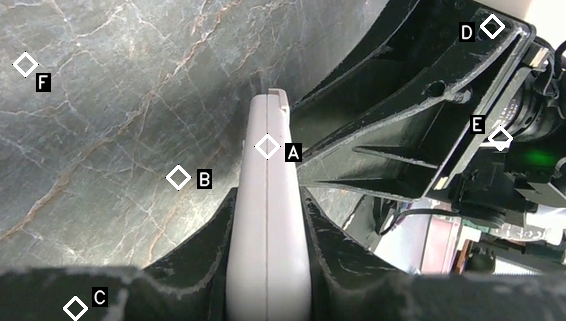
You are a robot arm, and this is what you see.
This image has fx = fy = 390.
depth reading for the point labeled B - 6.6 inches
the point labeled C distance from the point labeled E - 10.5 inches
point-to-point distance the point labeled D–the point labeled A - 4.9 inches
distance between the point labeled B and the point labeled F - 3.0 inches
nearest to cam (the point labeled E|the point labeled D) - The point labeled D
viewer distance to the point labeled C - 1.3 inches
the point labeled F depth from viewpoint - 4.1 inches
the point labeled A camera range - 5.0 inches
